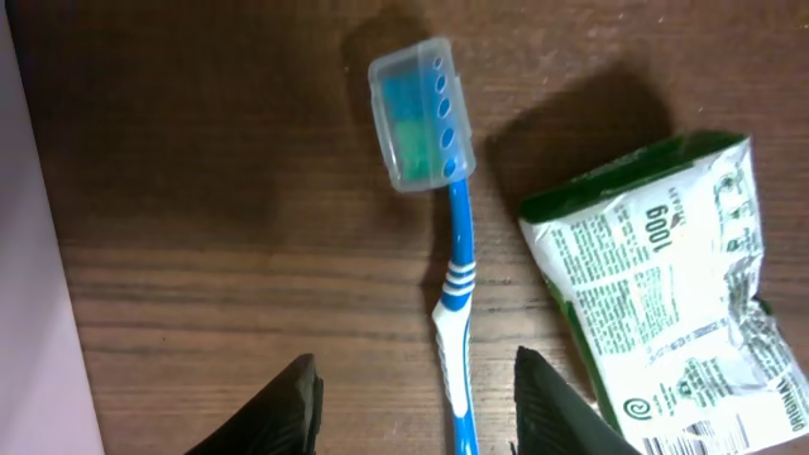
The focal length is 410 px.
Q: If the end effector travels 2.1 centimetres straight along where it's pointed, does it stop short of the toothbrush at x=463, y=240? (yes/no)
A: yes
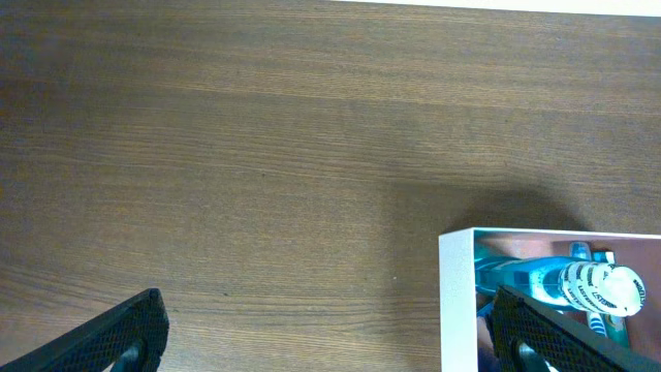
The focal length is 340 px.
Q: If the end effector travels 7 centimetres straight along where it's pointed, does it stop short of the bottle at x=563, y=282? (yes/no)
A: yes
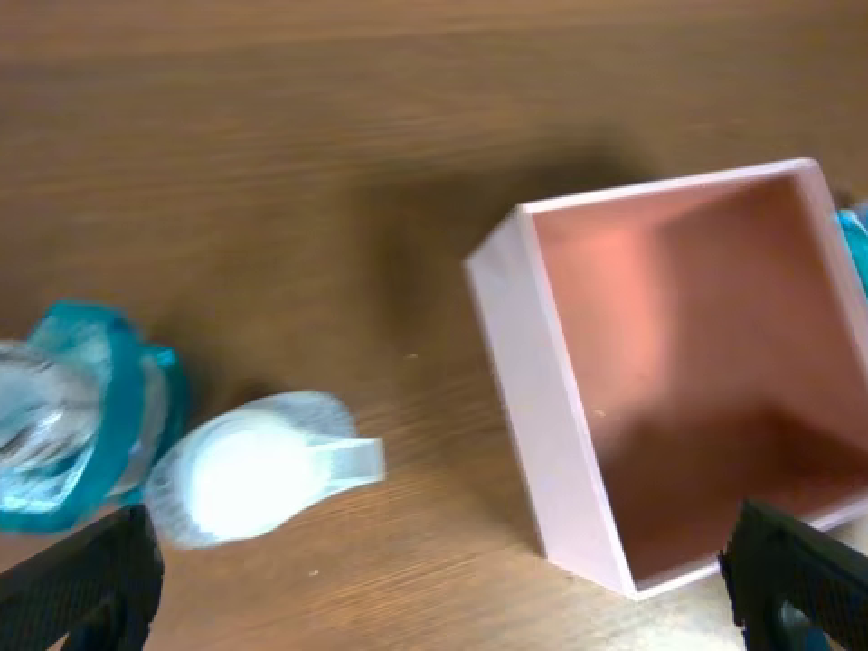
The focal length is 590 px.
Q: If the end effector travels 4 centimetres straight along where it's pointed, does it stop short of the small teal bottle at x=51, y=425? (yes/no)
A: yes
